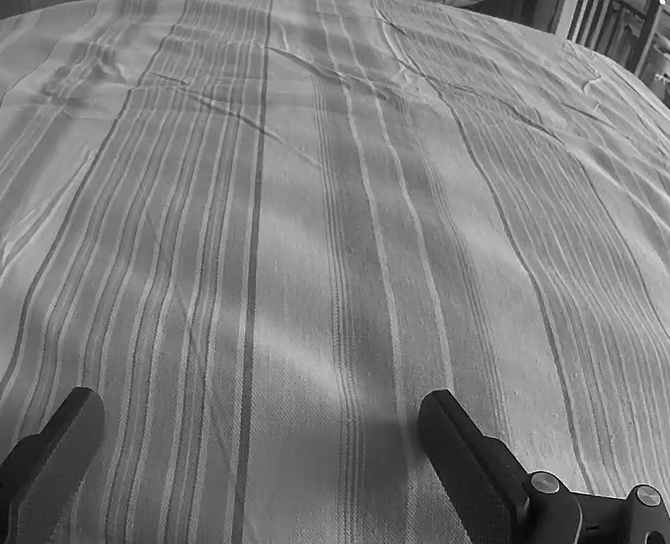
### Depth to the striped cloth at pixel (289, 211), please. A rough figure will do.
About 149 mm.

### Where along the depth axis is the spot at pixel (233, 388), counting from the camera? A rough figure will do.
About 105 mm.

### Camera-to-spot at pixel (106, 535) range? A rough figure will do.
About 74 mm.

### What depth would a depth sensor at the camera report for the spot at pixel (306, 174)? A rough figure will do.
About 164 mm.

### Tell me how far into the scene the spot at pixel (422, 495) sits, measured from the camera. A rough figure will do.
About 95 mm.

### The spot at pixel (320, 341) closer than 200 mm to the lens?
Yes.

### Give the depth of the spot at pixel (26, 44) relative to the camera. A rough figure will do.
About 245 mm.

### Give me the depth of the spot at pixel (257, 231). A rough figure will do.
About 141 mm.

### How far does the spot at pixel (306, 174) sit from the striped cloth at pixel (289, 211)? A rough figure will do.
About 23 mm.

